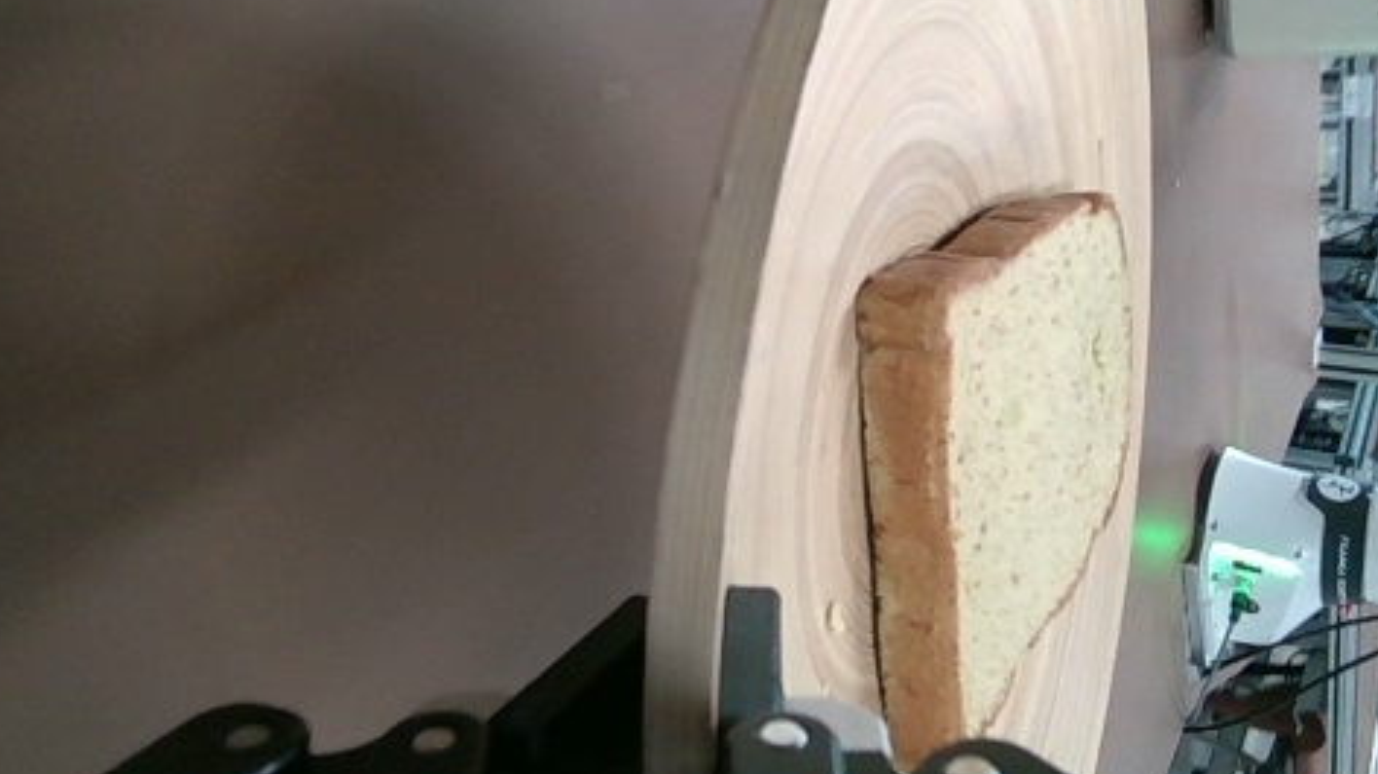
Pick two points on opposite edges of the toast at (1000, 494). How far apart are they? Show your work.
Real size ≈ 11.8 cm
Edges: (989, 208), (1008, 699)
Size in the image = √((1008 - 989)² + (699 - 208)²) = 491 px
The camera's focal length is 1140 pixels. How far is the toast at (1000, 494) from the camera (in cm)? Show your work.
Distance from the camera = focal length × real size / size in the image = 1140 × 11.8 / 491 = 27.4 cm
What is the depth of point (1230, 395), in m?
1.206
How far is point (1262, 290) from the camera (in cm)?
130.6
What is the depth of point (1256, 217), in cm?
124.1
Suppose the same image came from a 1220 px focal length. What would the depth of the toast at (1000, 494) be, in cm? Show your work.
Distance from the camera = focal length × real size / size in the image = 1220 × 11.8 / 491 = 29.3 cm
